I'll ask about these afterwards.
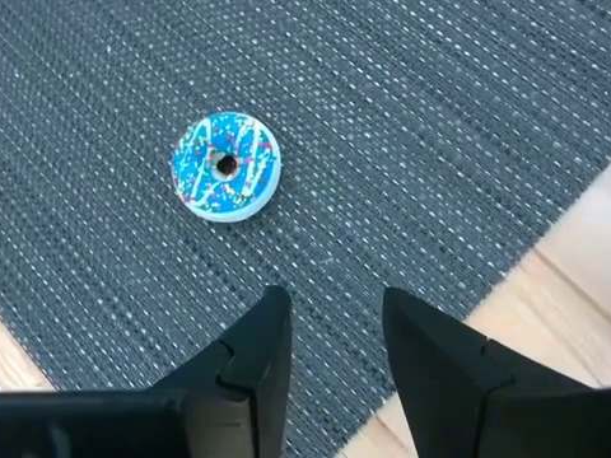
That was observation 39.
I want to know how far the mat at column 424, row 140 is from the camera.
About 7.1 inches.
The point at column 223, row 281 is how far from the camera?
About 7.3 inches.
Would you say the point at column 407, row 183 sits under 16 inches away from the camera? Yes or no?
Yes.
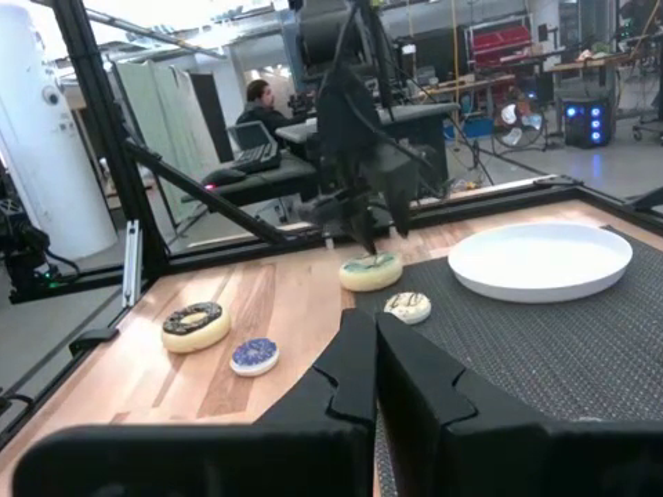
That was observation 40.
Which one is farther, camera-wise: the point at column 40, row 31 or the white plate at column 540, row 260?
The point at column 40, row 31.
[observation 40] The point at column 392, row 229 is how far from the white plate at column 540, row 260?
About 10.7 inches.
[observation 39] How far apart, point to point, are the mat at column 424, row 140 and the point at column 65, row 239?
About 7.0 inches.
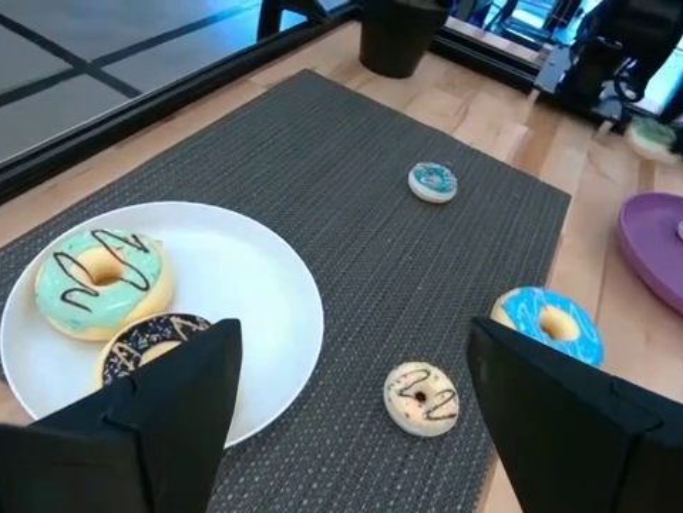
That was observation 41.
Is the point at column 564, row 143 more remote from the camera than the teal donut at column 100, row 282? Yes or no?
Yes.
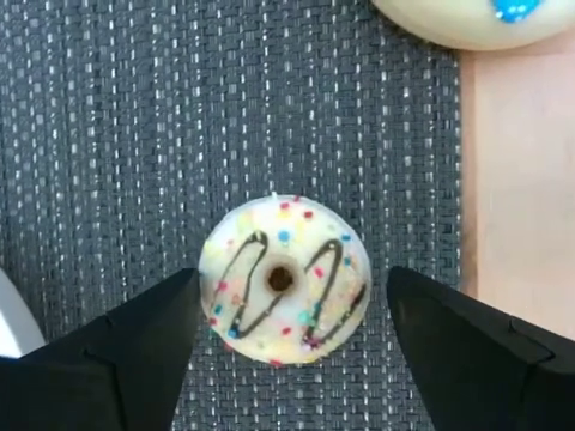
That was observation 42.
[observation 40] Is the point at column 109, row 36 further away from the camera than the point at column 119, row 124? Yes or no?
Yes.
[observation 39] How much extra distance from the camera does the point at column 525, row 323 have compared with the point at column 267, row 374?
About 3.8 inches.
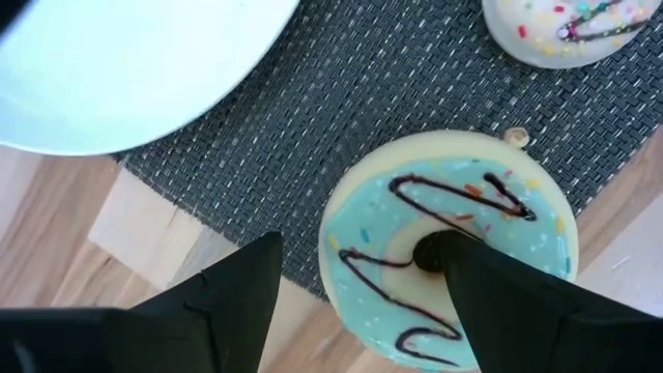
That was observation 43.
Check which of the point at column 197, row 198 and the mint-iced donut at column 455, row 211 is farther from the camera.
The point at column 197, row 198.
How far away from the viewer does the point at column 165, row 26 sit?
About 4.7 inches.
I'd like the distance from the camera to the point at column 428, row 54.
About 4.6 inches.
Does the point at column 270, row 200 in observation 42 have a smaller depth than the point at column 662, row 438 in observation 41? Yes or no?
No.
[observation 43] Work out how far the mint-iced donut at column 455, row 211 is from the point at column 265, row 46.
About 3.0 inches.
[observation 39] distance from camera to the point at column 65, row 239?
About 7.9 inches.
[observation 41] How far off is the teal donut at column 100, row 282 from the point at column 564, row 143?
About 22.4 inches.
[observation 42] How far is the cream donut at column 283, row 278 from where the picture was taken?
About 4.1 inches.
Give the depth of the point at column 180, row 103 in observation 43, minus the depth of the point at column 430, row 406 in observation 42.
1.0 inches.
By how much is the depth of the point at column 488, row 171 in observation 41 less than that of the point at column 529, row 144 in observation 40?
132.7 inches.
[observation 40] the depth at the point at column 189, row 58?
About 146.3 inches.
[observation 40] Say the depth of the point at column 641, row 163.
About 123.9 inches.
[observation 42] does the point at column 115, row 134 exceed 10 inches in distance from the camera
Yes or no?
No.
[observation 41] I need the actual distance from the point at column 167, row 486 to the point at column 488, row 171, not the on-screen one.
About 19.8 inches.
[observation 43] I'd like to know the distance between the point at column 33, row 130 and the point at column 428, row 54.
About 5.6 inches.
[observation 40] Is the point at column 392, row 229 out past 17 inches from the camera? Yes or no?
Yes.
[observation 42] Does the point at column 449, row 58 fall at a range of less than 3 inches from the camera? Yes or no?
No.
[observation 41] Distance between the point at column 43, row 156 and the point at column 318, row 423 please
About 11.8 inches.
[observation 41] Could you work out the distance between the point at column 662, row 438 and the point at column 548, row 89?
About 27.6 inches.
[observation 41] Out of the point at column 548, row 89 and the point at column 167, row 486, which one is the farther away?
The point at column 548, row 89.
